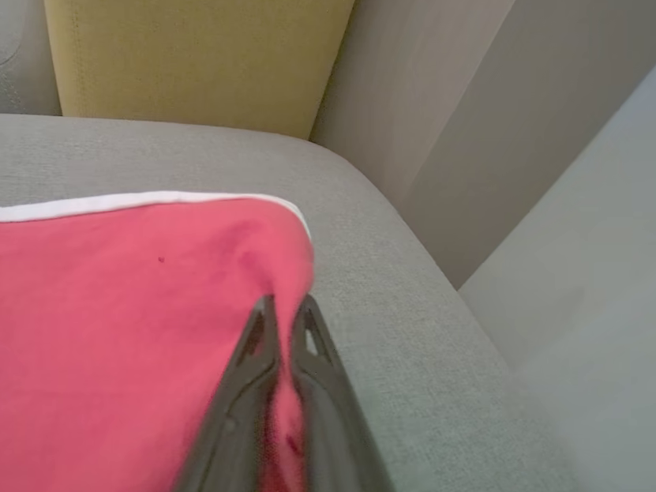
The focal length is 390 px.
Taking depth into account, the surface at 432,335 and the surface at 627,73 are 33.6 centimetres apart.
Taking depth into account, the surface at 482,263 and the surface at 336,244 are 34.0 centimetres apart.
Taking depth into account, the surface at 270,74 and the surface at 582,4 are 27.9 centimetres apart.
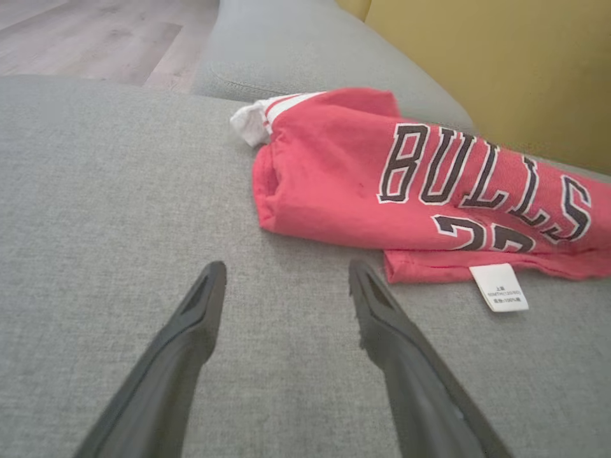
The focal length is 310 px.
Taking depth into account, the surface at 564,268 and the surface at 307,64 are 50.3 centimetres apart.
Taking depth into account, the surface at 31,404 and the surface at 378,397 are 14.0 centimetres apart.
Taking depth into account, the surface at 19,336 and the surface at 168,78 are 142.0 centimetres apart.
